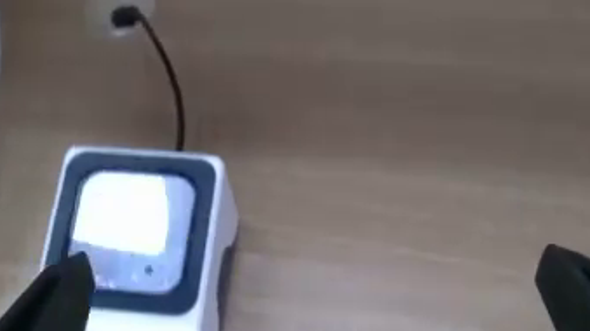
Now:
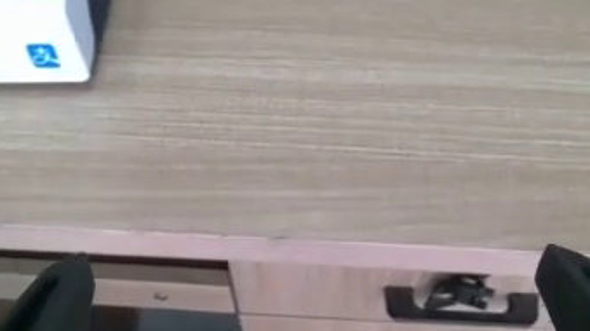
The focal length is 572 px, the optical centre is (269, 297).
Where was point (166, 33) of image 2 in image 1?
[294, 308]
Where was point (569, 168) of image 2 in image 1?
out of view
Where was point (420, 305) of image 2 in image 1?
out of view
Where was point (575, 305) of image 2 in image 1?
on the gripper
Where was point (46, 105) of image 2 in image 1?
out of view
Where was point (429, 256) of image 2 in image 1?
out of view
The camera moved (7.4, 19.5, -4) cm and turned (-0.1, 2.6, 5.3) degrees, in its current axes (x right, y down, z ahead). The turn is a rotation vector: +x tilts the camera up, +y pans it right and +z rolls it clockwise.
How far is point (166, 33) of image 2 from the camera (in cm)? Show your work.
Same point in image 1: (294, 308)
Lens distortion: small
Corrected for the turn = (294, 308) rotated by (0.1, -2.6, -5.3) degrees = (269, 306)
Disparity in y = 306 − 33 = 273 px
Pixels from centre = 306 − 297 = 9 px
Depth = (focal length × move down − pixels from centre × move ahead) / disparity = (572 × 19.5 − 9 × (-4)) / 273 = (11154 − (-36)) / 273 = 11190 / 273 = 41.0 cm
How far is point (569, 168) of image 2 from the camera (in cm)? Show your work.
Same point in image 1: out of view, so can't triangulate
Depth ≈ 35.5 cm
